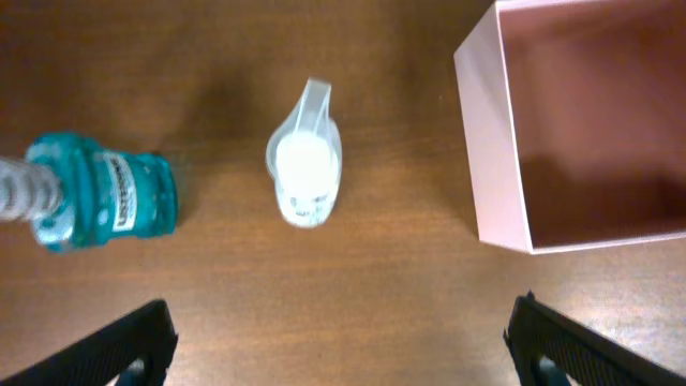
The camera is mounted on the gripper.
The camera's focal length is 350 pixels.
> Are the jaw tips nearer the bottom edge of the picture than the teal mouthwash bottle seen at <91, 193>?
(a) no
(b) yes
(b) yes
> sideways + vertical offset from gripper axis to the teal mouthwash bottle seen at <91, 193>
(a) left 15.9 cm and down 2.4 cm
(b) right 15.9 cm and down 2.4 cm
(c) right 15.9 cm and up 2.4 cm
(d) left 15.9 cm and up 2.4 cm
(a) left 15.9 cm and down 2.4 cm
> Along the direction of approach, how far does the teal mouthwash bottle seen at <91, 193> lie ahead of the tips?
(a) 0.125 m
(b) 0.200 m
(a) 0.125 m
